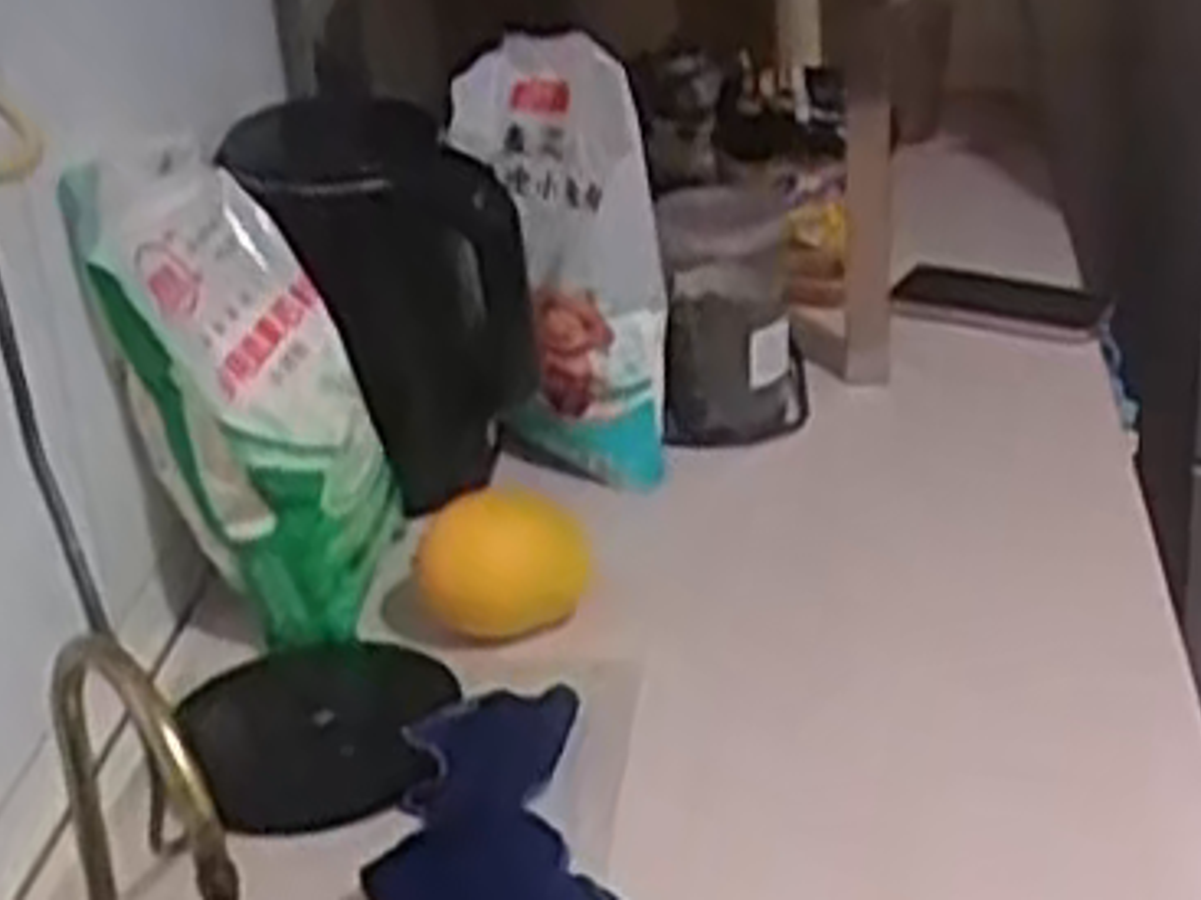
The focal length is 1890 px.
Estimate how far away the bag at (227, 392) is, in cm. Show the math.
Edges: (141, 149), (351, 640)
Real size ≈ 27.4 cm
Size in the image = √((351 - 141)² + (640 - 149)²) = 534 px
Distance from the camera = focal length · real size / size in the image = 1890 · 27.4 / 534 = 97.0 cm
